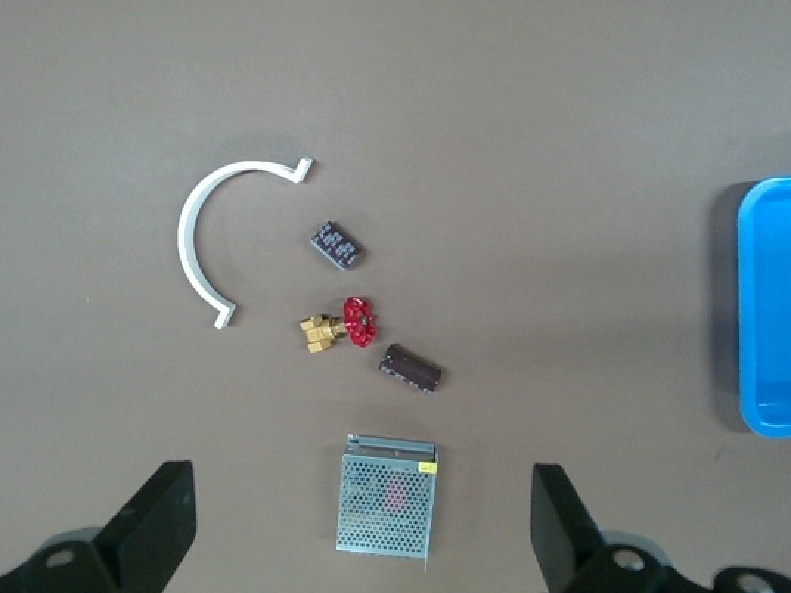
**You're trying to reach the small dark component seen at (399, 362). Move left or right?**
right

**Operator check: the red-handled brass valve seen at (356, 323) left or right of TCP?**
left

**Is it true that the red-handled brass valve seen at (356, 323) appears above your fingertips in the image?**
yes

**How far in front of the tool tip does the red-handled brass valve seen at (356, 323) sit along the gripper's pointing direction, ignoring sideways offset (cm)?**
40.1 cm

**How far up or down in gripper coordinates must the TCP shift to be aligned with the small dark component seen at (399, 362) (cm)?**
6.2 cm down

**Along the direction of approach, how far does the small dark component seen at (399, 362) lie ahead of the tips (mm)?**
426 mm

